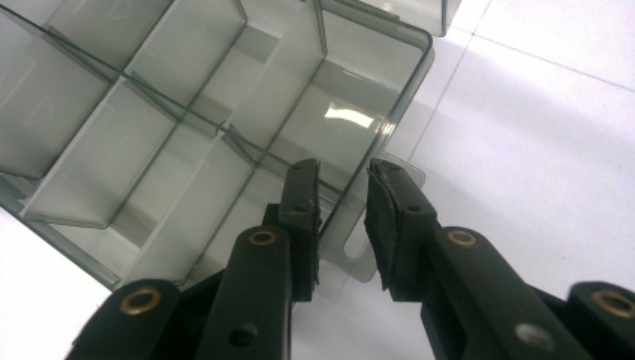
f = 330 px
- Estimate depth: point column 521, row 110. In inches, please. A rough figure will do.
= 6
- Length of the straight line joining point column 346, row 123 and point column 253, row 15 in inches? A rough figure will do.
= 3
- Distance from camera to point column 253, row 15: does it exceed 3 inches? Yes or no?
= Yes.
